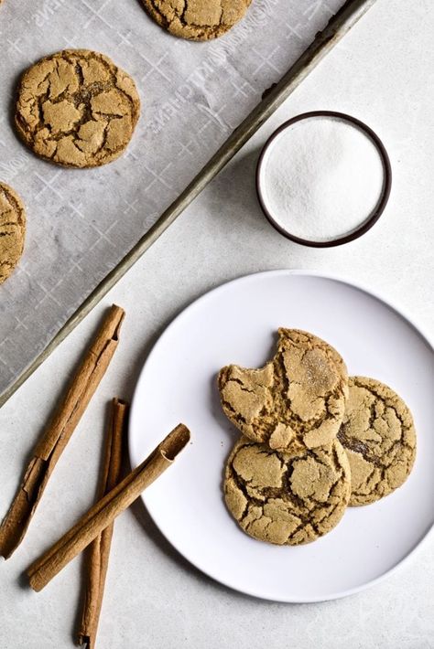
Input: Guess how far the stack of cookies on plate is from the lens.
Output: 60.9cm.
Input: how far apart the round cookie at pixel 376,440 and the stack of cookies on plate at pixel 309,441
Output: 4.3cm.
Input: Find the distance between the bowl of granulated sugar and the camera.
Output: 57.7cm.
